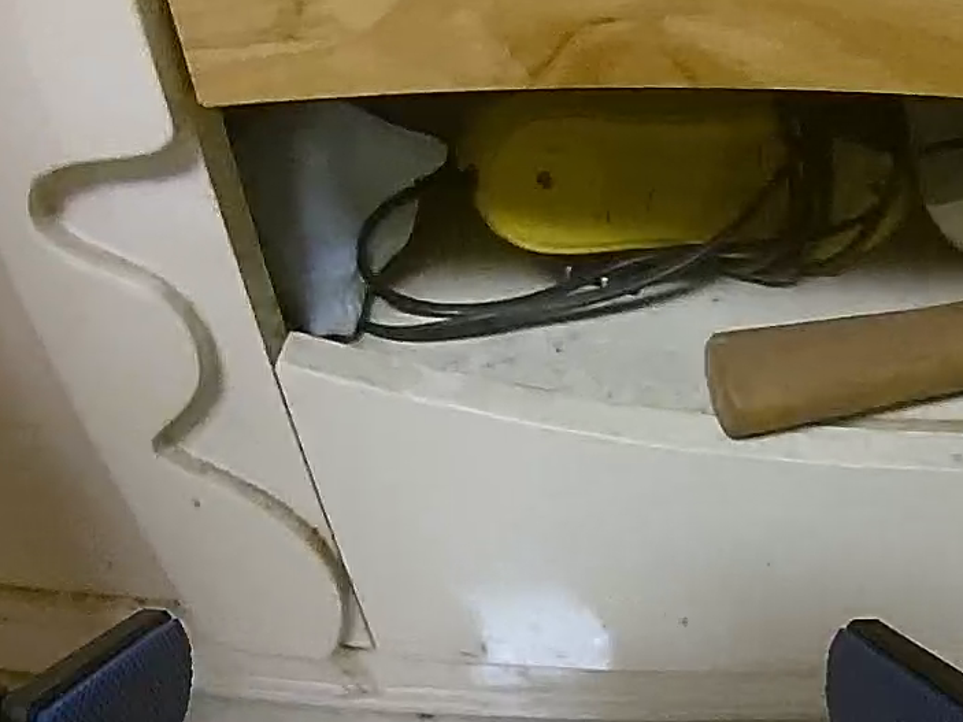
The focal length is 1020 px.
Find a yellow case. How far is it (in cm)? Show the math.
Location: (577, 173)
Edge pixels: (475, 178), (782, 162)
Span in the image = √((782 − 475)² + (178 − 162)²) = 307 px
Physical span ≈ 9.9 cm
Distance = focal length × physical span ÷ span in the image = 1020 × 9.9 ÷ 307 = 32.9 cm
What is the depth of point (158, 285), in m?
0.271
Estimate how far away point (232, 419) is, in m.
0.311
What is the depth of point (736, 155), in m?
0.315
